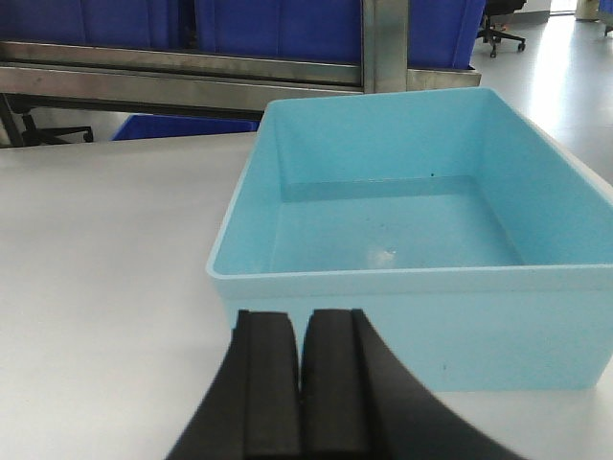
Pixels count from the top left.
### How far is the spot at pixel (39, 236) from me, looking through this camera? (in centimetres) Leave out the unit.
48.0

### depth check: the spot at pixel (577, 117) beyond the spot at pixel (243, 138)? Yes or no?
Yes

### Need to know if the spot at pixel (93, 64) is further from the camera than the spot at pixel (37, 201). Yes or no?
Yes

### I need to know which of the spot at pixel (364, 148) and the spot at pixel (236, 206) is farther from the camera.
spot at pixel (364, 148)

